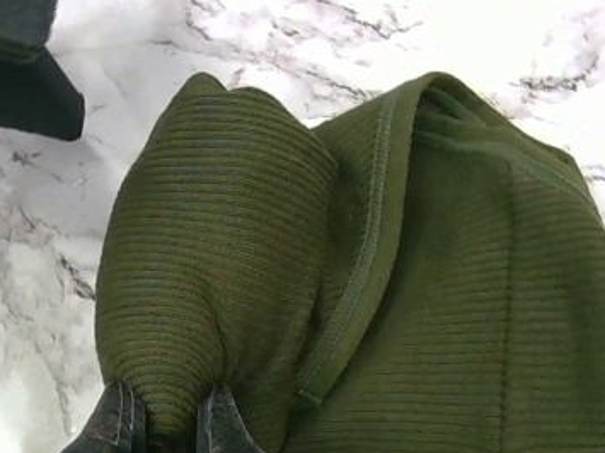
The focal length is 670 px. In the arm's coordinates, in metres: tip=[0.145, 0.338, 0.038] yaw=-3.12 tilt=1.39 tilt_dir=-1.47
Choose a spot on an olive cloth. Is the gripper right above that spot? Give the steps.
Olive cloth: pixel (394, 275)
Where the gripper would land: (178, 402)
Gap right in the picture ≈ 0.050 m
Gap up in the picture ≈ 0.030 m
Picture right, in the arm's axes = (cos(yaw), sin(yaw)) = (cos(-3.12), sin(-3.12)) = (-1.000, -0.022)
Picture up, in the arm's axes = (-sin(yaw), cos(yaw)) = (0.022, -1.000)
Move = gap right × picture right + gap up × picture up = 0.050 × (-1.000, -0.022) + 0.030 × (0.022, -1.000) = (-0.049, -0.031) m
Goal = tip + move = (0.145, 0.338) + (-0.049, -0.031) = (0.096, 0.307) m
Distance to move = √((-0.049)² + (-0.031)²) = 0.058 m
Lined up (within 0.02 m)? 0.058 ≥ 0.02, so no
